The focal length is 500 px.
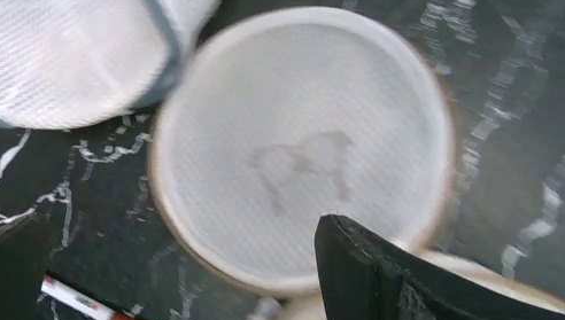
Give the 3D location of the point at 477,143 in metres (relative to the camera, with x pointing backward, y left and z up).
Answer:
(-0.281, -0.101, 0.008)

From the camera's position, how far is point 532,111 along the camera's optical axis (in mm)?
278

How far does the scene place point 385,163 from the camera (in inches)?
10.90

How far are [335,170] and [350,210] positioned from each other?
0.02 m

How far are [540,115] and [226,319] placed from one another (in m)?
0.20

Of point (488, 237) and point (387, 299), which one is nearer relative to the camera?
point (387, 299)

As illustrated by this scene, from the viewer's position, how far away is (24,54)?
0.865ft

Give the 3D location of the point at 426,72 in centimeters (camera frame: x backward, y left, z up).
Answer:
(-27.4, -7.4, 4.5)

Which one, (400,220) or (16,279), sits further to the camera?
(400,220)

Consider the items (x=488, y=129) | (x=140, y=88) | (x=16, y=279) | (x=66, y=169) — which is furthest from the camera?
(x=66, y=169)

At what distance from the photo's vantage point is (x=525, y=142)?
279 millimetres

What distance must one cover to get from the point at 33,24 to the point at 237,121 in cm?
12.8

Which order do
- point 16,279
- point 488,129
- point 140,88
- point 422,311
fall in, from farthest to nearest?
point 488,129 > point 140,88 > point 16,279 > point 422,311

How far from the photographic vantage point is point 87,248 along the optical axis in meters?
0.30

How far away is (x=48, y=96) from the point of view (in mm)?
260

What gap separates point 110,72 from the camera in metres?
0.26

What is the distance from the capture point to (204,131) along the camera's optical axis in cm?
29.3

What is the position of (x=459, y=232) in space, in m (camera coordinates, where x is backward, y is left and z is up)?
(-0.282, -0.093, -0.039)

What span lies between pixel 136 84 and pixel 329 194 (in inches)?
4.74

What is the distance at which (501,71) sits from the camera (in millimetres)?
279

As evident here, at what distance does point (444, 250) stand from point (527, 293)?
0.150 feet

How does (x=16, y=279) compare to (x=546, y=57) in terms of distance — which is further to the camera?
(x=546, y=57)

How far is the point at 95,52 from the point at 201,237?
0.383 ft
